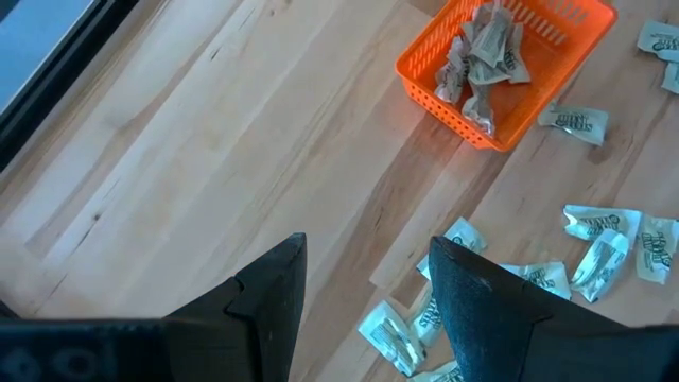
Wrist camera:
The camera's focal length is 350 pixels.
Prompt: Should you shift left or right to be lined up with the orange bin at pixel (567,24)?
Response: Right.

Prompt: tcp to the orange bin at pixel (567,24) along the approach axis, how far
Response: About 24.2 centimetres.

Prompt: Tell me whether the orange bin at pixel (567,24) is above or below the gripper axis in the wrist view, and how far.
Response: Up 9.4 centimetres.

